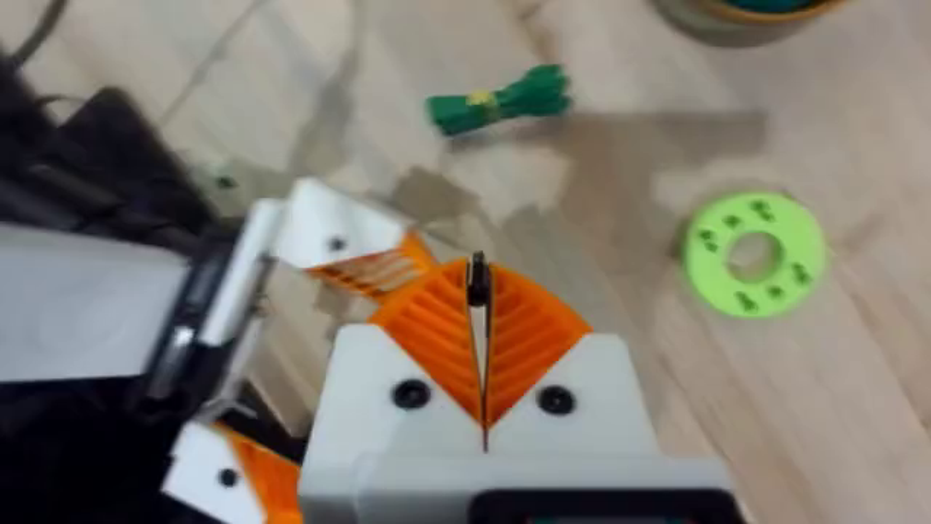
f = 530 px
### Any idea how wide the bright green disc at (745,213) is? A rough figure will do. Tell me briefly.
Close to 0.09 m.

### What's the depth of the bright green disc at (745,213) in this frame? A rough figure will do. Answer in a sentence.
Its depth is about 0.36 m.

